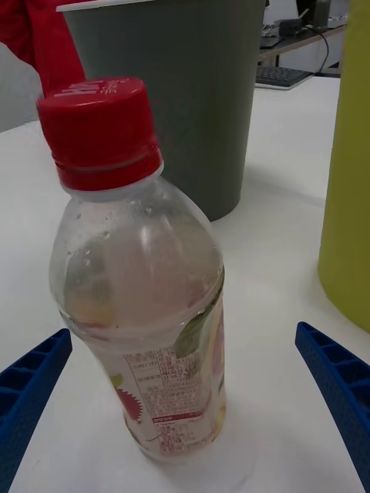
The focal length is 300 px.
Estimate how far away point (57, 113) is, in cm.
7.3
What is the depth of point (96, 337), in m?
0.101
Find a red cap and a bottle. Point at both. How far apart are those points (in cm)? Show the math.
Red cap: pixel (105, 134), depth ≈ 7.6 cm
Bottle: pixel (127, 263), depth ≈ 9.2 cm
Difference across the image ≈ 3.3 cm
Depth difference = 9.2 - 7.6 = 1.6 cm
Total distance = √(difference across the image² + depth difference²) = √(3.3² + 1.6²) = 3.7 cm
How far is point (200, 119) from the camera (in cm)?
29.2
